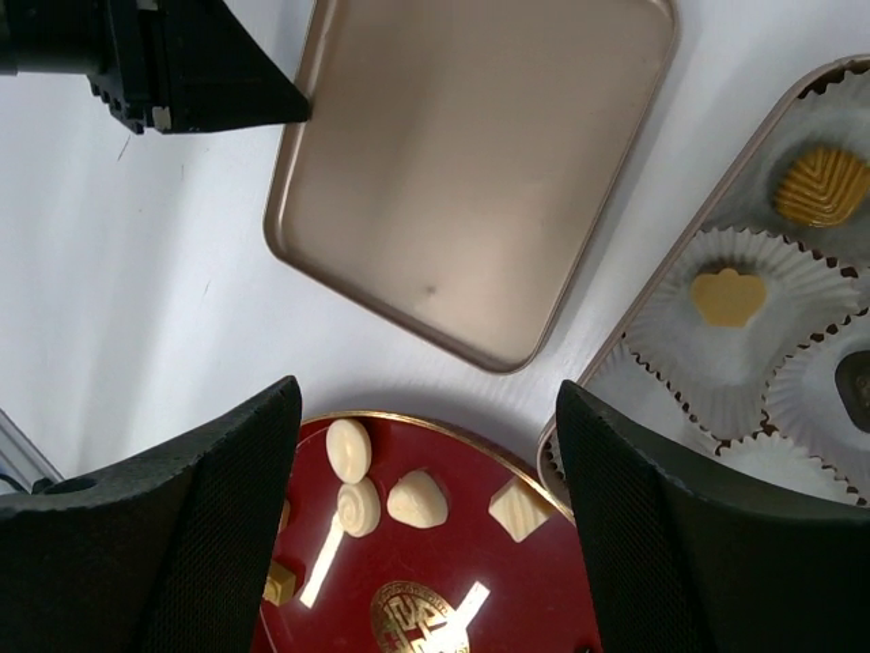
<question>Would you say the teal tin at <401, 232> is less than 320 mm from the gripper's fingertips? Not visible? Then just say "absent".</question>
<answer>absent</answer>
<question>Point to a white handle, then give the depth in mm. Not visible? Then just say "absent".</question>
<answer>absent</answer>
<question>Locate any lid with one point. Not visible? Then just say "absent".</question>
<answer><476, 165></answer>
<question>Point to a tin. Not visible? Then just say "absent".</question>
<answer><804, 434></answer>
